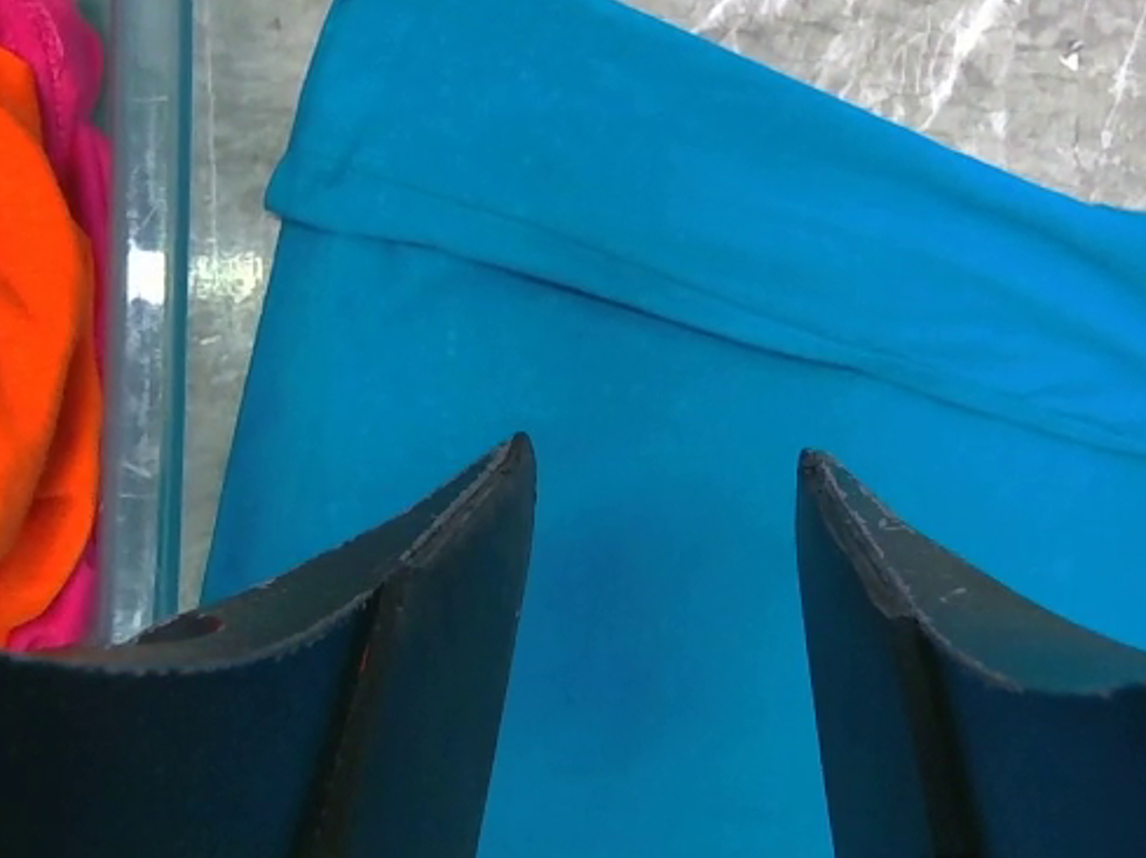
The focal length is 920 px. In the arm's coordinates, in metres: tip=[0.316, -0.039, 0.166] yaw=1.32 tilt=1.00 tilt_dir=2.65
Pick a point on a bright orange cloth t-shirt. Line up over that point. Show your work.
Bright orange cloth t-shirt: pixel (29, 411)
Where the gripper would land: (518, 447)
Error right in the picture ≈ -0.112 m
Error up in the picture ≈ 0.009 m
Picture right, in the arm's axes = (cos(yaw), sin(yaw)) = (cos(1.32), sin(1.32)) = (0.248, 0.969)
Picture up, in the arm's axes = (-sin(yaw), cos(yaw)) = (-0.969, 0.248)
Move = error right × picture right + error up × picture up = -0.112 × (0.248, 0.969) + 0.009 × (-0.969, 0.248) = (-0.036, -0.106) m
New position = tip + move = (0.316, -0.039) + (-0.036, -0.106) = (0.280, -0.145) m
Length of the move = √((-0.036)² + (-0.106)²) = 0.112 m
Lined up before moving (within 0.02 m)? 0.112 ≥ 0.02, so no
